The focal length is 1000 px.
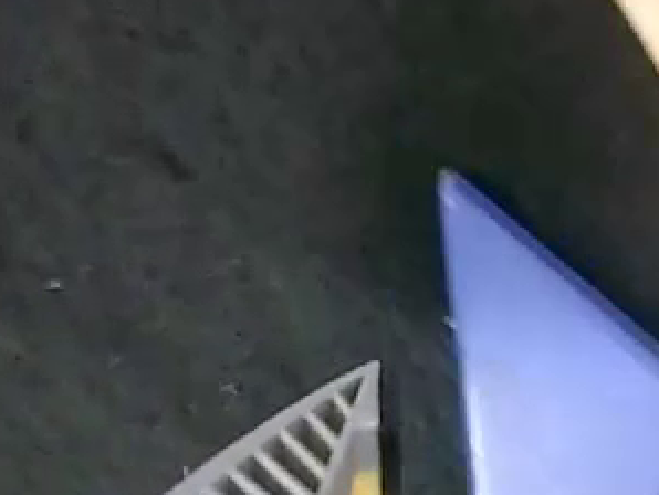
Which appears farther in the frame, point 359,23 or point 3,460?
point 3,460

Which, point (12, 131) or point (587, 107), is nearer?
point (587, 107)

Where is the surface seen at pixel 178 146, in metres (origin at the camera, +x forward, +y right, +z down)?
(0.132, -0.019, -0.013)

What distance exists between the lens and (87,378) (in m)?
0.14

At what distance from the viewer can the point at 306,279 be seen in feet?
0.43

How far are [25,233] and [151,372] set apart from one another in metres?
0.03

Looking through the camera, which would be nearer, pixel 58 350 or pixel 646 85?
pixel 646 85

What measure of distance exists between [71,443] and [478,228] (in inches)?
2.63

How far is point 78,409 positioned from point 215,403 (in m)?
0.02

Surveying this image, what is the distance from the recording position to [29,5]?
0.13 m

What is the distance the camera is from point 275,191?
129 mm

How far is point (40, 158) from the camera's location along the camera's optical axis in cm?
13.8

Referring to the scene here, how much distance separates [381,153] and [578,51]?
0.03 m

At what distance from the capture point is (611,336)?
4.77 inches

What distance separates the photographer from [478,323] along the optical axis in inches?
4.88

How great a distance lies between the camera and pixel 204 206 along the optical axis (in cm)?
13.3

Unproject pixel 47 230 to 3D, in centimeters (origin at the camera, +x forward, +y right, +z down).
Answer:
(13.9, -3.7, -0.2)

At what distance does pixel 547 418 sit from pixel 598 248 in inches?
0.89

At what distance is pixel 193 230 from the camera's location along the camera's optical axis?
135 mm

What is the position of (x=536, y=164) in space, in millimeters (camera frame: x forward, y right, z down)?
(120, 25, -10)
